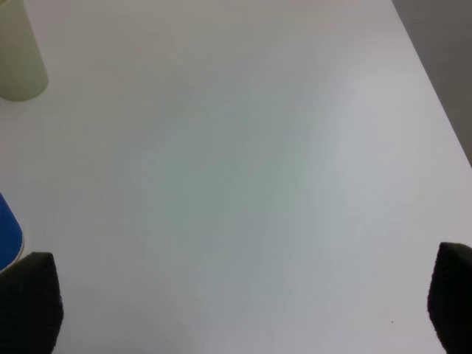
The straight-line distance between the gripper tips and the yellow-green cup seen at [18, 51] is 37.1 cm.
